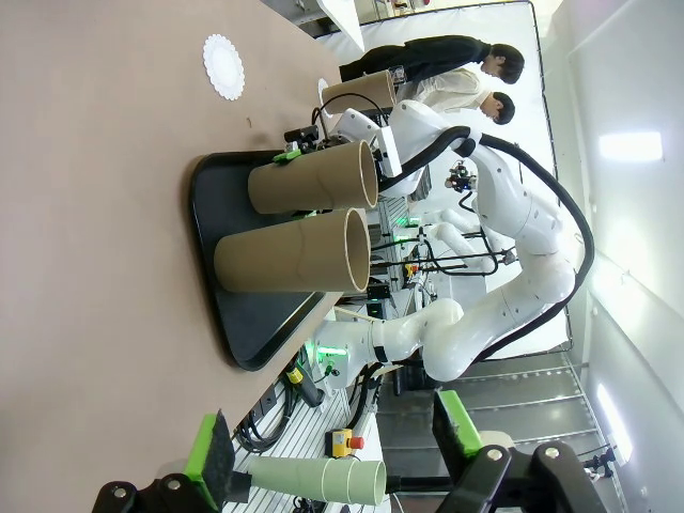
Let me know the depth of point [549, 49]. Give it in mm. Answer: 3557 mm.
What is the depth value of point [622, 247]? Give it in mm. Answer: 3222 mm.
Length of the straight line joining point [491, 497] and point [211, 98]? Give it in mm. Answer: 472 mm.
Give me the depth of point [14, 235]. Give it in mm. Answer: 194 mm.
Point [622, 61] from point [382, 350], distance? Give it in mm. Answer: 3781 mm.
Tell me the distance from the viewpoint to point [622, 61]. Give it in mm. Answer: 2585 mm.
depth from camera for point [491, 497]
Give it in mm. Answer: 79 mm.
